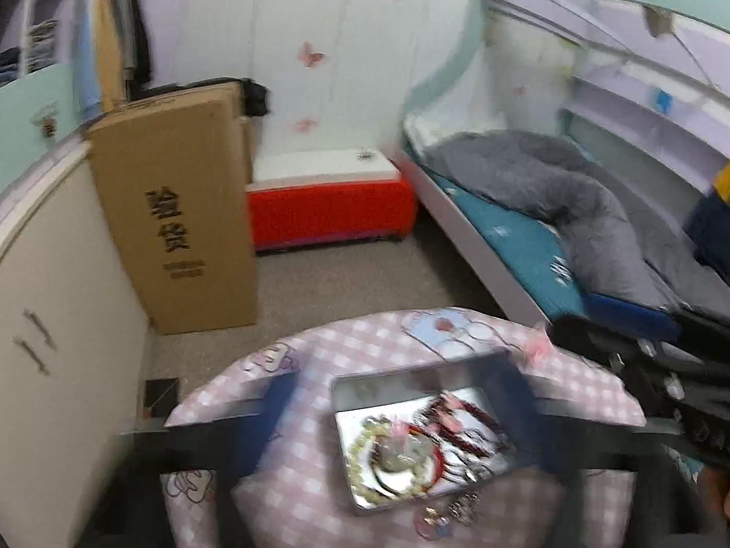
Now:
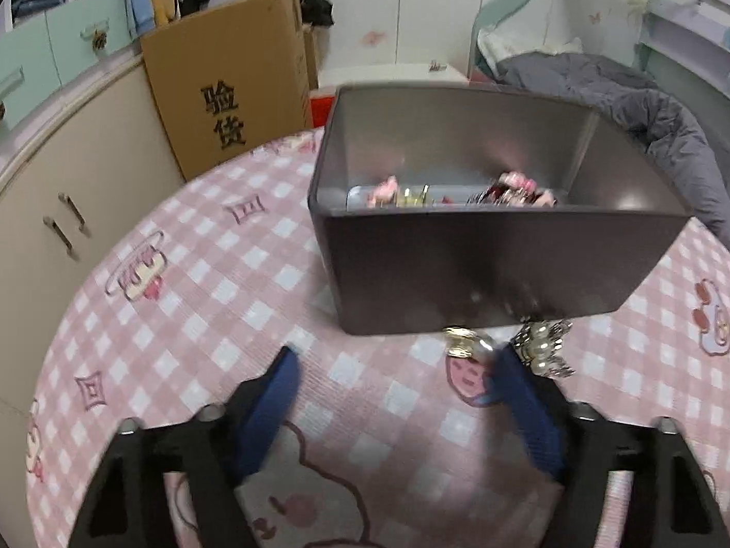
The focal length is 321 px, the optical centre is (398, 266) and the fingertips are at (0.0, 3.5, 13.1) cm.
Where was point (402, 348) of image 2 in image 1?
[390, 520]
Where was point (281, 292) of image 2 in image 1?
[311, 496]
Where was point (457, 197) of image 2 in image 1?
[406, 412]
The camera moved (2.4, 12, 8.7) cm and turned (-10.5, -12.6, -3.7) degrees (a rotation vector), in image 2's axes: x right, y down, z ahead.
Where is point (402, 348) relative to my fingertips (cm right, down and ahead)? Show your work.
In image 1: (390, 520)
Lens distortion: too large to triangulate
Estimated depth ≈ 12.6 cm
Right of the camera = (x − centre x) × depth ÷ focal length = (402 − 398) × 12.6 ÷ 321 = 0.2 cm
Down from the camera = (y − centre y) × depth ÷ focal length = (348 − 266) × 12.6 ÷ 321 = 3.2 cm
Offset = (right, down, depth) − fingertips = (0.2, 3.2, 12.6) − (0.0, 3.5, 13.1) = (0.2, -0.3, -0.5) cm
Between the fingers? yes
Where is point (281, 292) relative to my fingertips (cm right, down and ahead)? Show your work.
In image 1: (311, 496)
Lens distortion: too large to triangulate
Estimated depth ≈ 14.0 cm
Right of the camera ≈ -5.4 cm
Down from the camera ≈ 1.2 cm
Offset = (right, down, depth) − fingertips = (-5.4, 1.2, 14.0) − (0.0, 3.5, 13.1) = (-5.4, -2.3, 0.9) cm
Between the fingers? no
